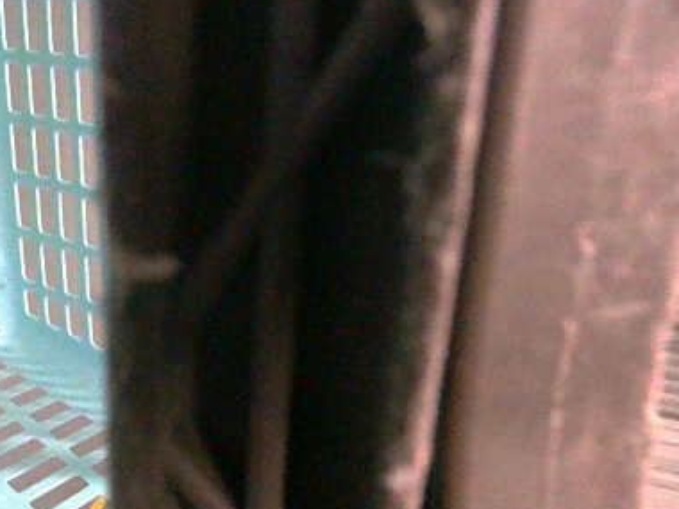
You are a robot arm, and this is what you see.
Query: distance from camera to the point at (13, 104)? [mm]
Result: 300 millimetres.
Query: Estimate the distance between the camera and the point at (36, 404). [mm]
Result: 301 millimetres.
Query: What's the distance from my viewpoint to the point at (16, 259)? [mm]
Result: 324 millimetres.
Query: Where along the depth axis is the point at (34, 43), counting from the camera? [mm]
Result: 285 millimetres.
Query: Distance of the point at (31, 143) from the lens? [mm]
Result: 303 millimetres.
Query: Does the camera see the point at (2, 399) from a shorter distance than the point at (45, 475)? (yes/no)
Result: No.
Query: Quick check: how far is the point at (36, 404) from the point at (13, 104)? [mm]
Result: 133 millimetres.
